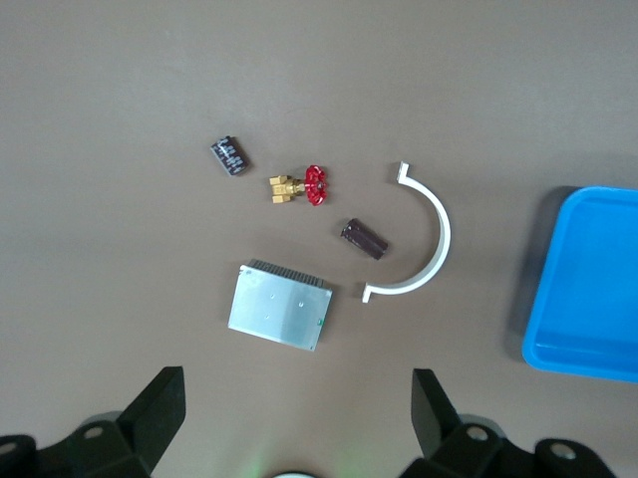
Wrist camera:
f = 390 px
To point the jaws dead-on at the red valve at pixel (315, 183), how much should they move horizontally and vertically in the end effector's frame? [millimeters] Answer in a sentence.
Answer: Aligning the claw with the red valve at pixel (315, 183) in the gripper's frame takes 1 millimeter right and 108 millimeters up.
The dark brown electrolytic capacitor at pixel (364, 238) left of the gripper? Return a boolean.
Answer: false
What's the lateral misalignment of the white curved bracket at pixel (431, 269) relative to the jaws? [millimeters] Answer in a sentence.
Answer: The side offset from the fingertips to the white curved bracket at pixel (431, 269) works out to 157 millimeters right.
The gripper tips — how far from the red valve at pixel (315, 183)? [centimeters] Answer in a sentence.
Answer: The red valve at pixel (315, 183) sits 35.2 centimeters from the gripper's fingertips.
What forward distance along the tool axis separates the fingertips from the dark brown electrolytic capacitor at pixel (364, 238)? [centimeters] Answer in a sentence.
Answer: The approach depth from the fingertips to the dark brown electrolytic capacitor at pixel (364, 238) is about 36.4 centimeters.
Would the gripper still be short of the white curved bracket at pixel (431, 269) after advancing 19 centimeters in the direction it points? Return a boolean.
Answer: true
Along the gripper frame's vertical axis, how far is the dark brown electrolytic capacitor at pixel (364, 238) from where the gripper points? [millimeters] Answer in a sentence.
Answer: The gripper's vertical error to the dark brown electrolytic capacitor at pixel (364, 238), expressed in its own frame, is 37 millimeters up.
